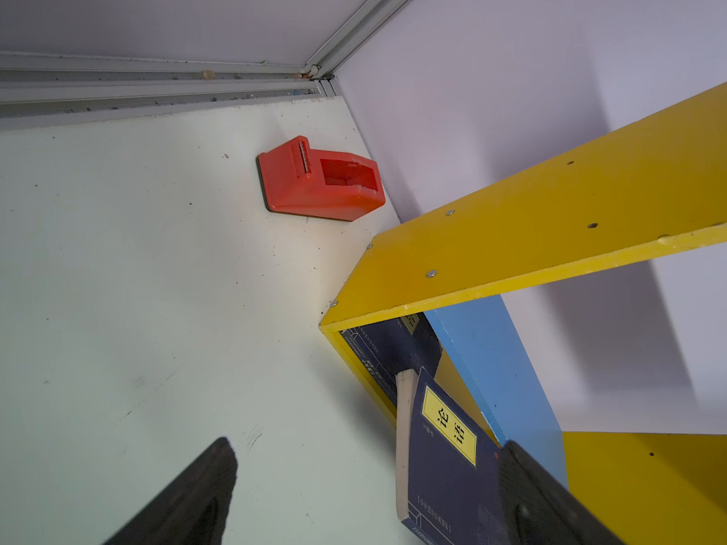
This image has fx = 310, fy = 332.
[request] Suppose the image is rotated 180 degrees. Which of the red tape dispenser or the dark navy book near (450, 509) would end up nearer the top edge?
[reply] The dark navy book
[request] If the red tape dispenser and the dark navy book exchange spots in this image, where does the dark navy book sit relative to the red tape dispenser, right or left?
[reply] Left
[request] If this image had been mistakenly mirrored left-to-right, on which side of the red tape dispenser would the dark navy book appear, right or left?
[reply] Left
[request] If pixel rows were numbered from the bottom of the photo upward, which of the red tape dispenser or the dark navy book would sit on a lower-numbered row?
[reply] The dark navy book
